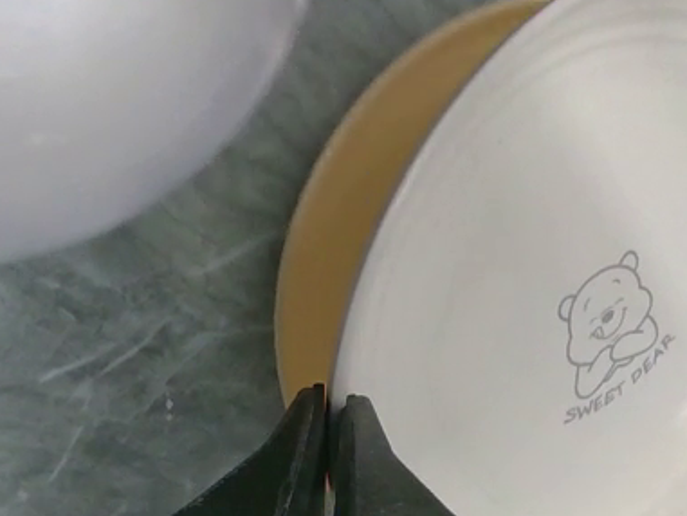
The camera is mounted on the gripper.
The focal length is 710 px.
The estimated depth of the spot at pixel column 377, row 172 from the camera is 0.201 meters.
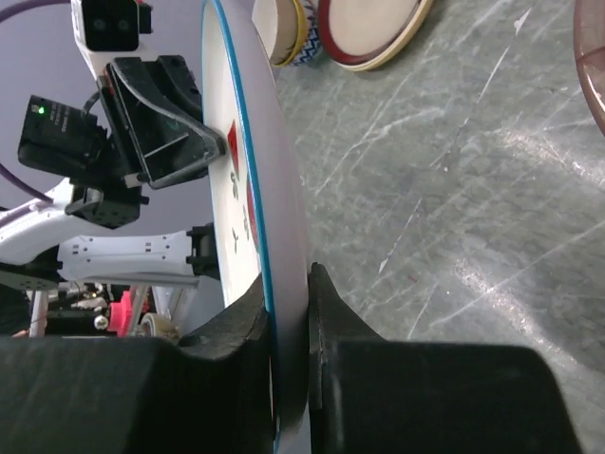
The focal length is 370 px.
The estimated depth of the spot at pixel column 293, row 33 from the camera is 0.596 meters.
